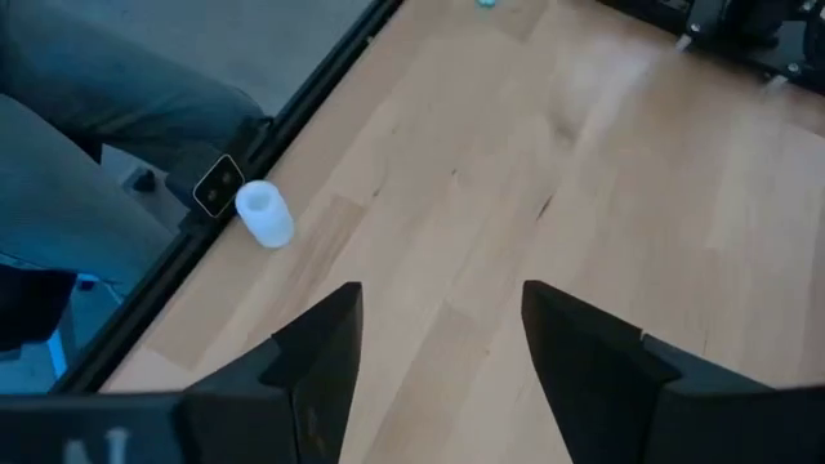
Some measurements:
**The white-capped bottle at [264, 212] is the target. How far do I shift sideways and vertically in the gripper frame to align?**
left: 11.6 cm / down: 3.8 cm

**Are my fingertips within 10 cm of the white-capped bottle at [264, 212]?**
no

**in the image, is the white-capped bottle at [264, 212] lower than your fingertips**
no

